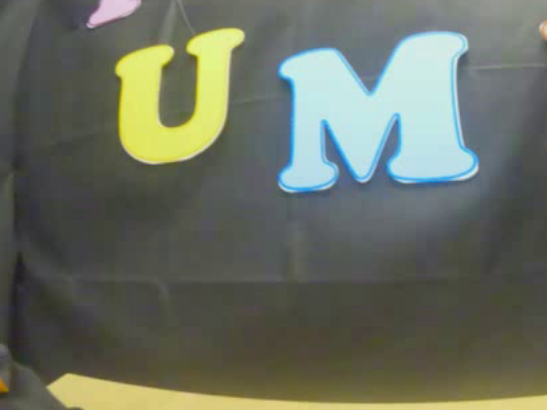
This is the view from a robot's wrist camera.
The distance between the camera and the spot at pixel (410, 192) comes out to 73 cm.
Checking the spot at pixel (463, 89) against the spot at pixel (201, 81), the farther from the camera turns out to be the spot at pixel (201, 81).
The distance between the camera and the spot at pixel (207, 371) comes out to 90 cm.
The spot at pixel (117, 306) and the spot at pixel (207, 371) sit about 29 cm from each other.
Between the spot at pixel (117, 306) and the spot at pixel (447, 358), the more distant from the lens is the spot at pixel (117, 306).
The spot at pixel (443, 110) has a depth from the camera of 70 cm.
